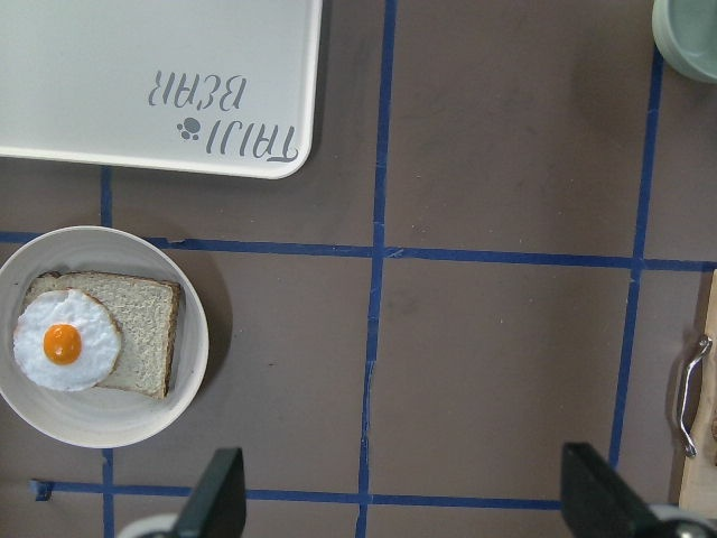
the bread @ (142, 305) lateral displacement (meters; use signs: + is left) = +0.204
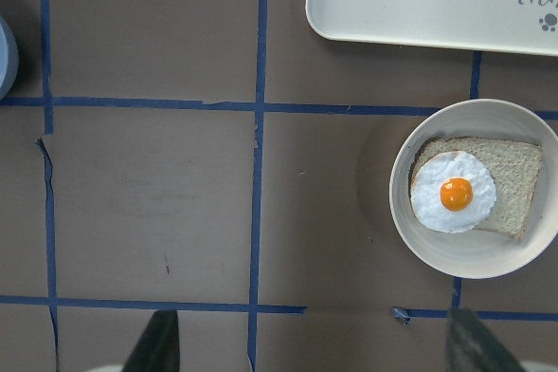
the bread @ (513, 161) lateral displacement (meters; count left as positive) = -0.250
